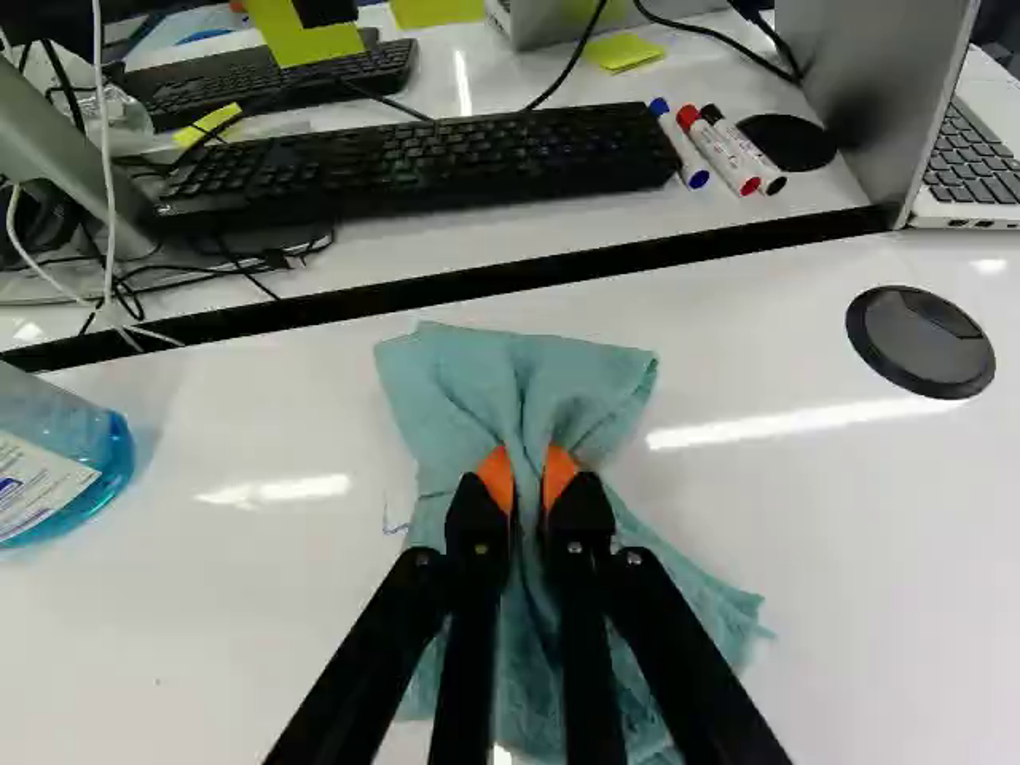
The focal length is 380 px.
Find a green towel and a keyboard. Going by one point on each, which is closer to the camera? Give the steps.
Green towel: at (469, 391), depth: about 17.8 cm
Keyboard: at (611, 147), depth: about 31.2 cm
Depths: 17.8 < 31.2
Answer: green towel
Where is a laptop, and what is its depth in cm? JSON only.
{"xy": [953, 195], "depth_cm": 27.4}
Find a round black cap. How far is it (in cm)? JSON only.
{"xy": [912, 335], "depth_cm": 24.2}
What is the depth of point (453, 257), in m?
0.301
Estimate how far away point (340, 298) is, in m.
0.292
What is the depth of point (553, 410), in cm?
16.6
